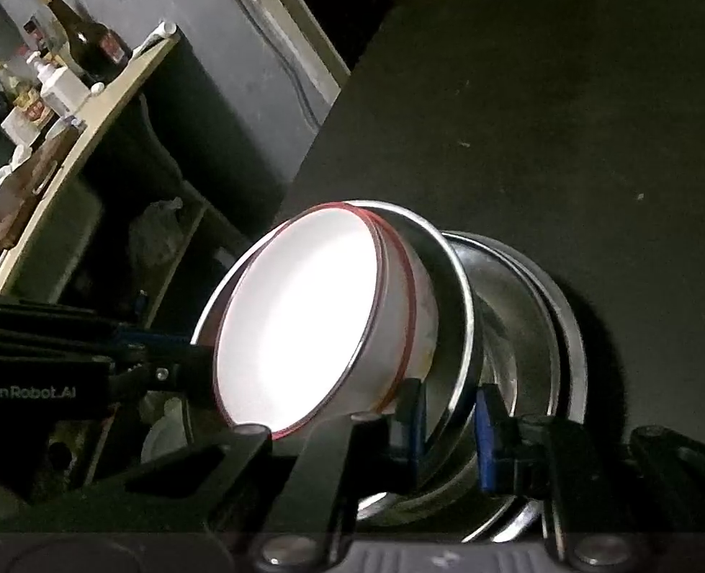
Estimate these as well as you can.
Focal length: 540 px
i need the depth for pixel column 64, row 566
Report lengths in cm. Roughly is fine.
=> Around 5cm
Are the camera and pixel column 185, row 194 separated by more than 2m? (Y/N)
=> N
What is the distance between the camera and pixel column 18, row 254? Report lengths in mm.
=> Around 762mm
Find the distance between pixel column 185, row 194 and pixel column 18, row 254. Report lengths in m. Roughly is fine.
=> Around 0.53m
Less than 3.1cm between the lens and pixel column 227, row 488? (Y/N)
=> N
